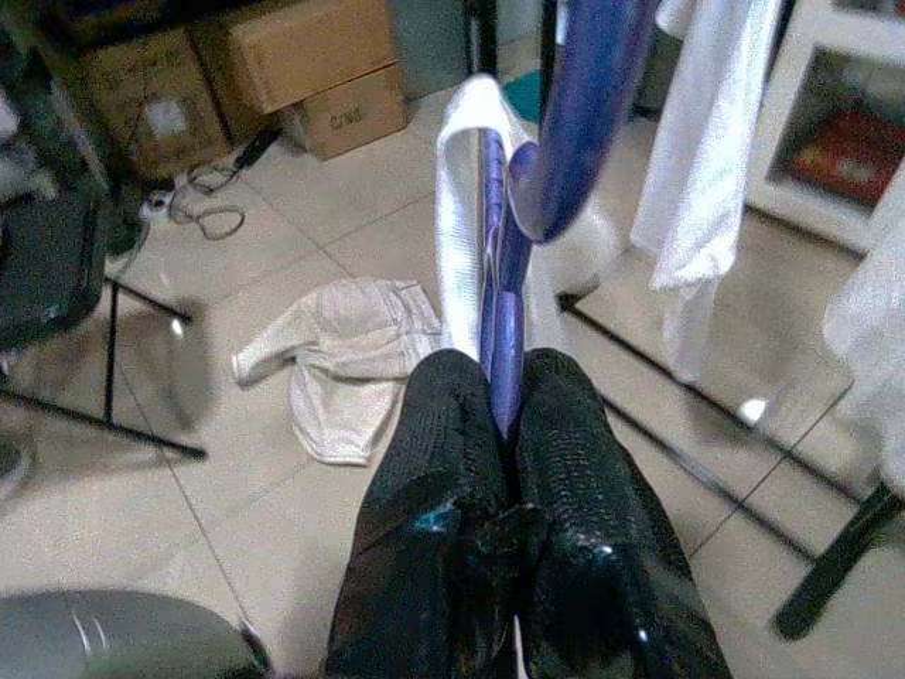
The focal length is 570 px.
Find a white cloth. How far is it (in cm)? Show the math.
Pixel: (357, 333)
Endpoints: (293, 417), (421, 286)
Size in pixels = sqrt((421 - 293)^2 + (417 - 286)^2) = 183 px
Real size ≈ 38.2 cm
Distance from the camera = focal length * real size / size in pixels = 570 * 38.2 / 183 = 119.0 cm
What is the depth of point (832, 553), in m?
0.855
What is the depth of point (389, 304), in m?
1.176
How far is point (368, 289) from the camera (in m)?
1.199
